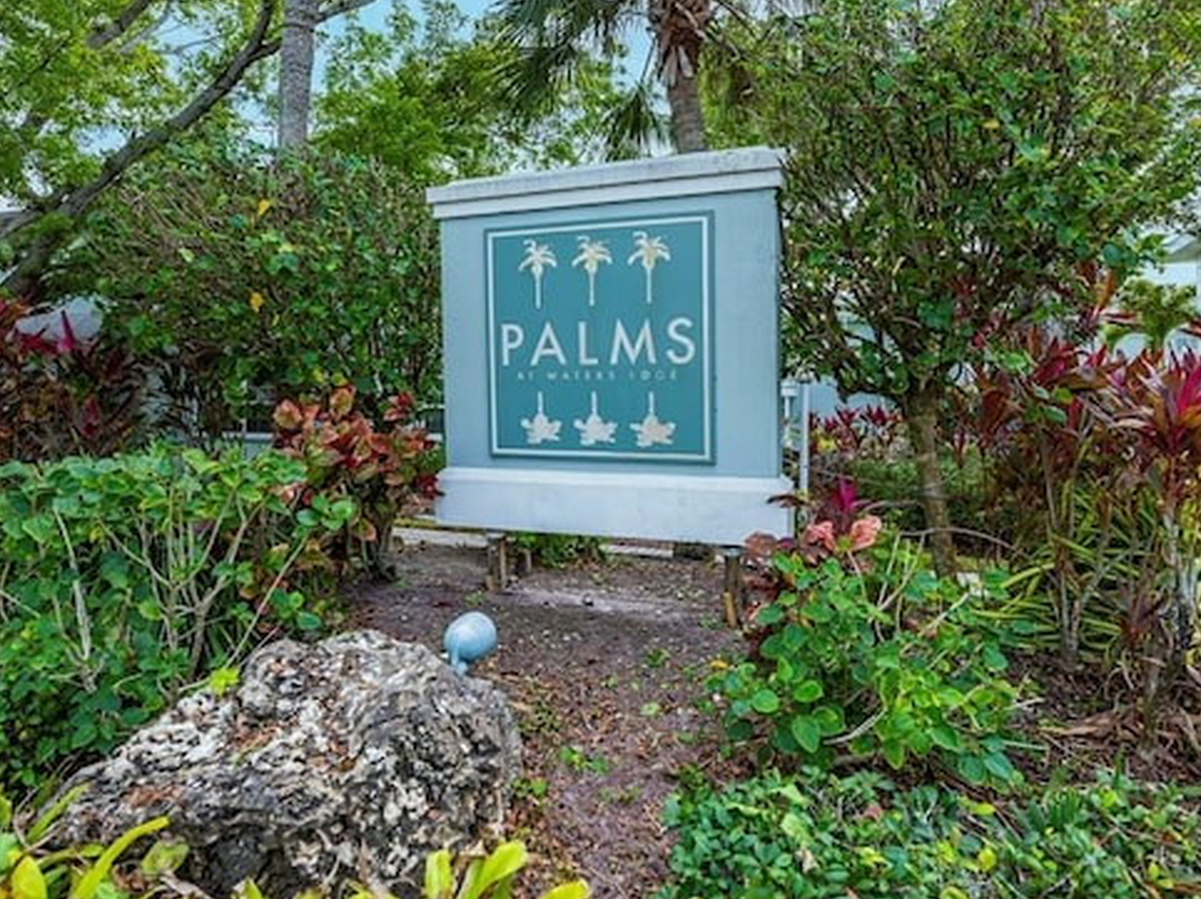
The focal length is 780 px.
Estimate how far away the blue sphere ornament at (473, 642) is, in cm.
252.3
